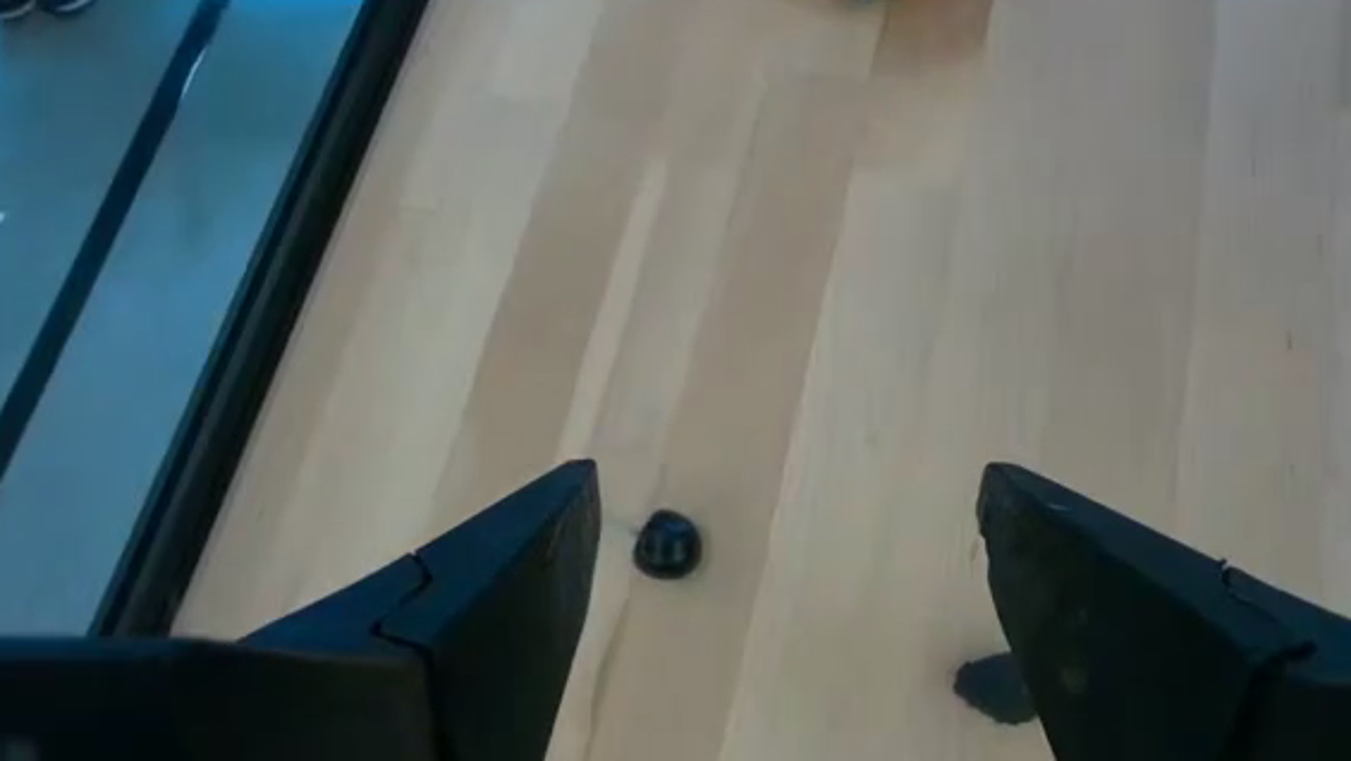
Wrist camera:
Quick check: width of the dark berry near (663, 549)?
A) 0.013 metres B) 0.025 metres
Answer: B
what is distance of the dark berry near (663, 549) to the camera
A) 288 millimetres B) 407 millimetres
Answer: A
